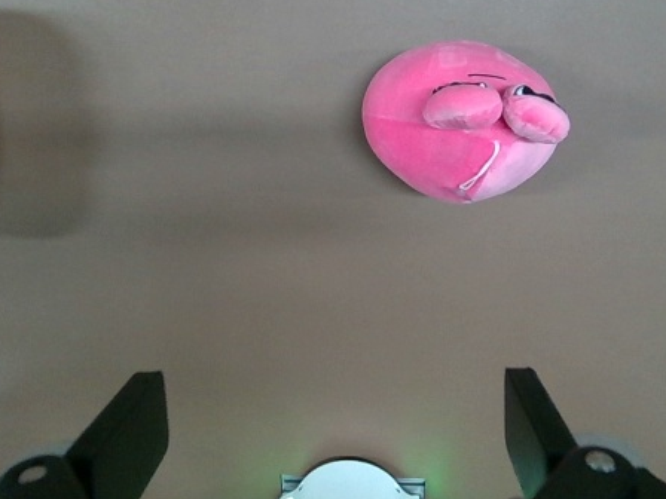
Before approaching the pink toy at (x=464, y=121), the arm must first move 0.08 m to the right and 0.07 m up.
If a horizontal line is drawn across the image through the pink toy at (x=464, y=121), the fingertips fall below it.
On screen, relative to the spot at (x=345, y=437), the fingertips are higher.
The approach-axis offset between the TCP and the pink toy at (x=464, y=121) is 0.27 m.
